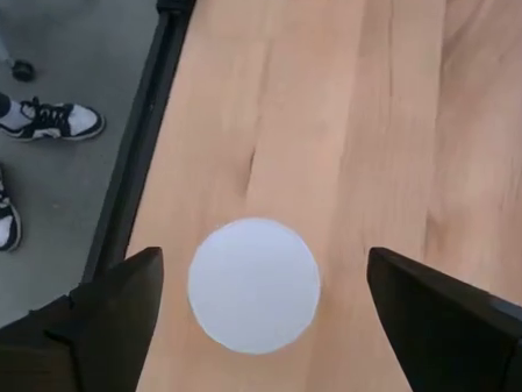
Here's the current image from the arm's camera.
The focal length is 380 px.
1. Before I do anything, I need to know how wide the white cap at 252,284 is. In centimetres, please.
4.4 cm
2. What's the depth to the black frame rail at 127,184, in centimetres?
20.7 cm
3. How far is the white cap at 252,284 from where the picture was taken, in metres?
0.127 m
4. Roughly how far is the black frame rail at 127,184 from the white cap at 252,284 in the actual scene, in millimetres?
110 mm
